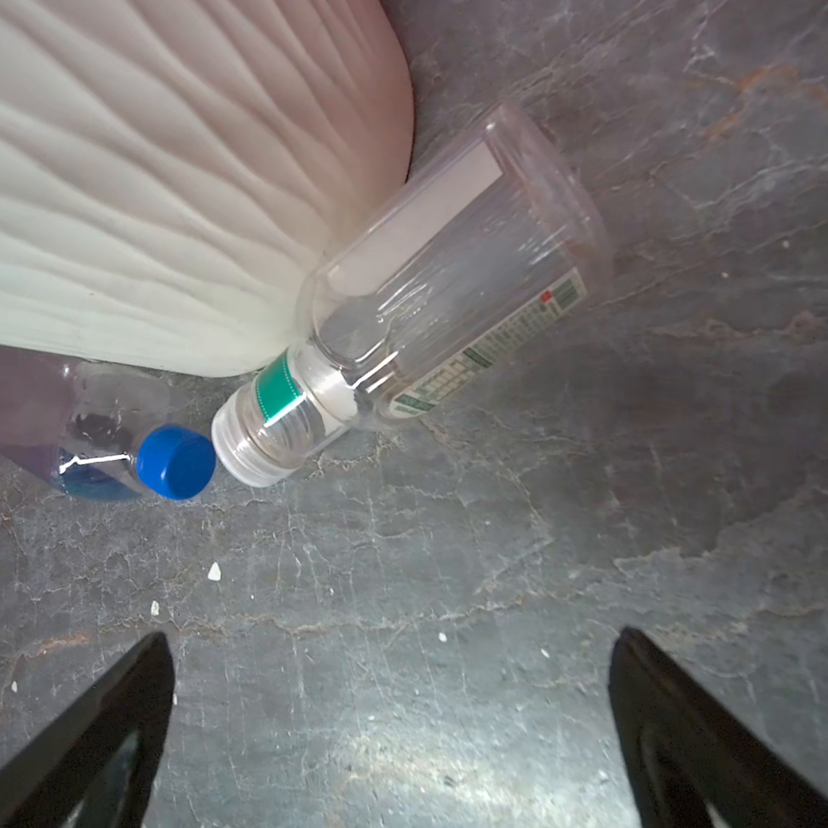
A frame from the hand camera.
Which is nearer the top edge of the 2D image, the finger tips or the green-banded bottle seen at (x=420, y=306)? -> The green-banded bottle seen at (x=420, y=306).
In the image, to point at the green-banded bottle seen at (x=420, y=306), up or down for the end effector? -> Up.
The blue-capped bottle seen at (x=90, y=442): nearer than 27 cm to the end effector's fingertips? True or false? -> True.
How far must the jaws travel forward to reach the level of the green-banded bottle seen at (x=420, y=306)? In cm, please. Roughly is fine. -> ~9 cm.
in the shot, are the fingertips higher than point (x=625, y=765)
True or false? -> True.
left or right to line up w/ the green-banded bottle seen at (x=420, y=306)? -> Right.
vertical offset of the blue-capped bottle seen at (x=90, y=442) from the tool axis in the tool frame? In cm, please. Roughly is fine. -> Down: 4 cm.
